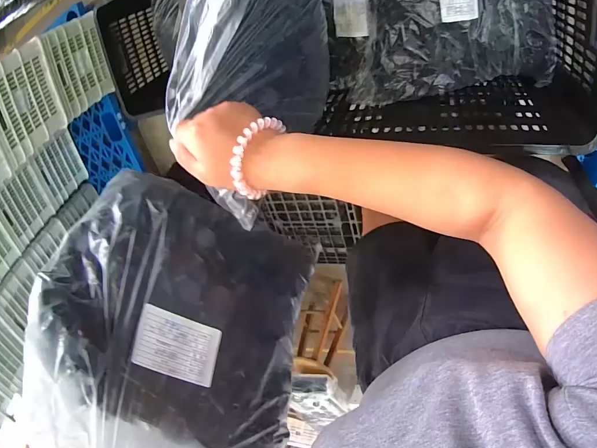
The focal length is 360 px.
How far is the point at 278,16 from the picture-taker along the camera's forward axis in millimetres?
352

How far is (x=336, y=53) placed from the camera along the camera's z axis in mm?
549

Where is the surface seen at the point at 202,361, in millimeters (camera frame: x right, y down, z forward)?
(-98, 131, 321)

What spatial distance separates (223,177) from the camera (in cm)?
29.0

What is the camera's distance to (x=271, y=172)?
28.7cm

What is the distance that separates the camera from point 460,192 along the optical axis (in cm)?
24.7

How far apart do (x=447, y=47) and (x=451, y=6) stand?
0.229 feet

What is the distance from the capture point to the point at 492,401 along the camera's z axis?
162mm

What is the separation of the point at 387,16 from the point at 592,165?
1.031m

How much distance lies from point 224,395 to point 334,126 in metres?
0.398

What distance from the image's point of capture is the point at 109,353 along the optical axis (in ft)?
0.932

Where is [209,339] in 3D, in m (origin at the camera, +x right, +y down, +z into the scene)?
(-0.091, 0.112, 0.333)

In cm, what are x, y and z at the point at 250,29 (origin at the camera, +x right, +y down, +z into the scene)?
(-5.8, -19.2, 32.4)

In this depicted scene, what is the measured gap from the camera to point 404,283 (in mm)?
471

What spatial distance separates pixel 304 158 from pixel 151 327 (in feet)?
0.695

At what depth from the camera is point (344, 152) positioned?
274 millimetres

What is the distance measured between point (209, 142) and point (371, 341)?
1.114 feet
